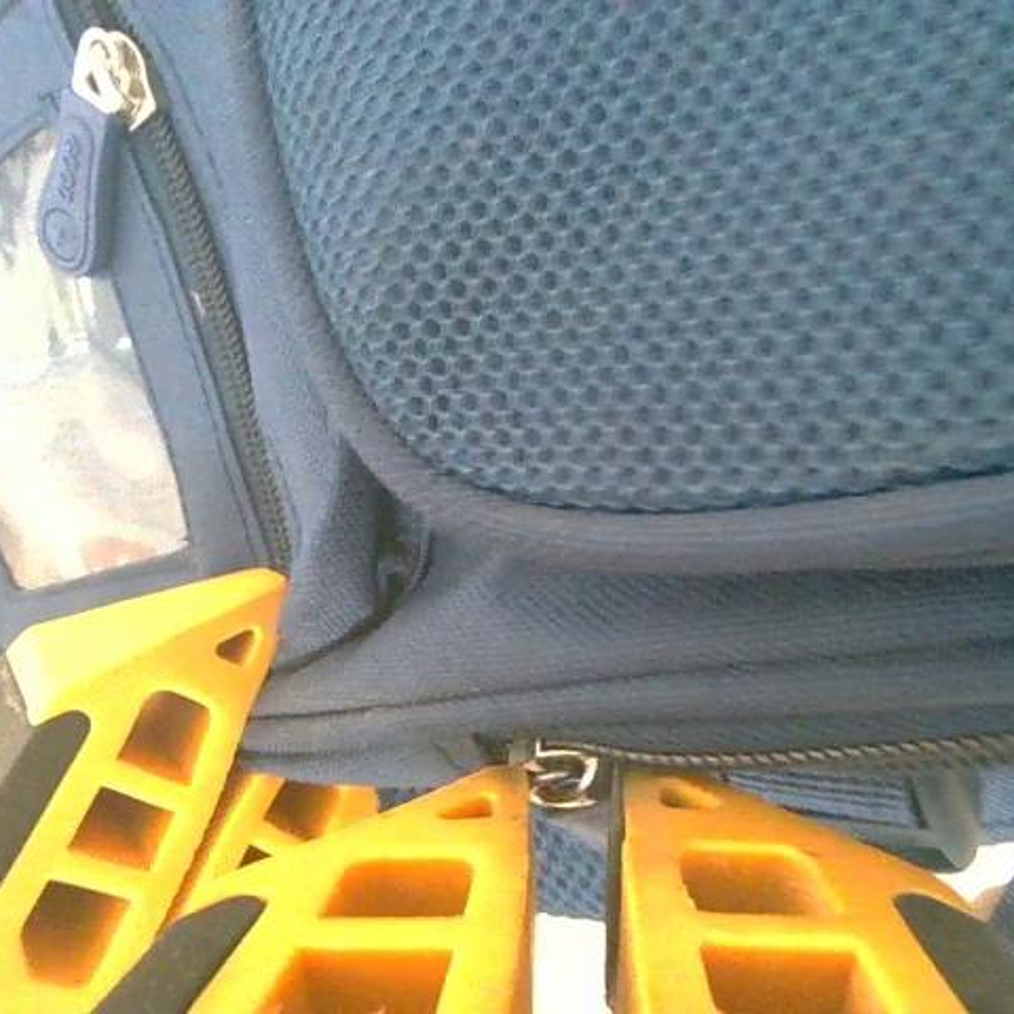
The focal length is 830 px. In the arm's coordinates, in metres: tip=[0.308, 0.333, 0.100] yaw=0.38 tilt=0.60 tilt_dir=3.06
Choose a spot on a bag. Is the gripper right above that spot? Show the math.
Bag: pixel (742, 389)
Going straight down, the gripper lands at: (582, 802)
Error right in the picture ~ 0.019 m
Error up in the picture ~ 0.047 m
Picture right, in the arm's axes = (cos(yaw), sin(yaw)) = (cos(0.38), sin(0.38)) = (0.929, 0.371)
Picture up, in the arm's axes = (-sin(yaw), cos(yaw)) = (-0.371, 0.929)
Move = error right * picture right + error up * picture up = 0.019 * (0.929, 0.371) + 0.047 * (-0.371, 0.929) = (0.000, 0.051) m
New position = tip + move = (0.308, 0.333) + (0.000, 0.051) = (0.308, 0.384) m
Length of the move = sqrt(0.000**2 + 0.051**2) = 0.051 m
Lined up (within 0.02 m)? 0.051 >= 0.02, so no
